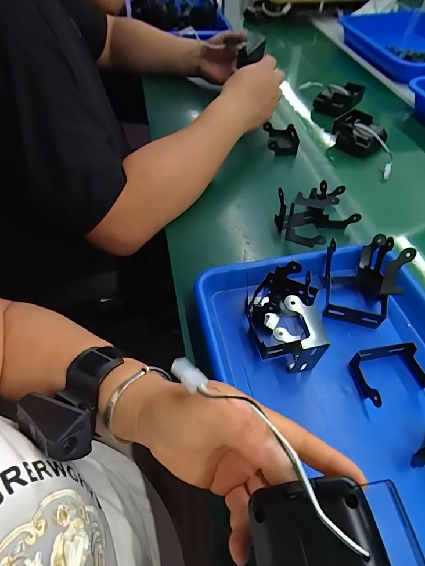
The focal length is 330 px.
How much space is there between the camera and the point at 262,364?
34.0 centimetres

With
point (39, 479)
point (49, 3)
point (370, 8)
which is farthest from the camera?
point (370, 8)

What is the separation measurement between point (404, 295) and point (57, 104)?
0.552m

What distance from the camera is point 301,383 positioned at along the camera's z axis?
0.327m

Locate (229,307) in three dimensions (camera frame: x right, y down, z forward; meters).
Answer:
(0.020, 0.030, 0.396)

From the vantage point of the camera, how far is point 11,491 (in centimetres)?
17.5

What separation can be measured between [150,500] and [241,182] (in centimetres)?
49.8

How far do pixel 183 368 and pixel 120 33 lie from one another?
2.648 ft

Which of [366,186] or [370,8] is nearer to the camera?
[366,186]

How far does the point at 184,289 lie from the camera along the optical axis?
395 mm

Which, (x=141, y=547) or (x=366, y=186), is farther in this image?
(x=366, y=186)

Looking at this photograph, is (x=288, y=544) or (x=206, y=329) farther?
(x=206, y=329)

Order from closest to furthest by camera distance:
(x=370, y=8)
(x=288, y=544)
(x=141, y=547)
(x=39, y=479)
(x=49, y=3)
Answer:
(x=288, y=544) < (x=39, y=479) < (x=141, y=547) < (x=49, y=3) < (x=370, y=8)

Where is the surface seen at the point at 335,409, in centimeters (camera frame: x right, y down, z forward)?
(11.7, 12.1, 31.0)

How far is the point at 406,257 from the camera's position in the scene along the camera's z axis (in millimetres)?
342

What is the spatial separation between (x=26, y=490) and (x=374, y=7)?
1.323 metres

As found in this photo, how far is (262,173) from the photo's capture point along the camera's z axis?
0.588 m

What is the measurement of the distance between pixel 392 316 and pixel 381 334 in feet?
0.079

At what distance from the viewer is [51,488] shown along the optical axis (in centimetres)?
19.8

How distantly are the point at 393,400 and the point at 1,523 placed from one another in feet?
1.069

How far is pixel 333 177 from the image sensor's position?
0.586 meters

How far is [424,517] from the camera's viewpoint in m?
0.259

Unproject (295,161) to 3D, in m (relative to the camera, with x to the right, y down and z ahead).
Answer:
(0.142, -0.207, 0.588)
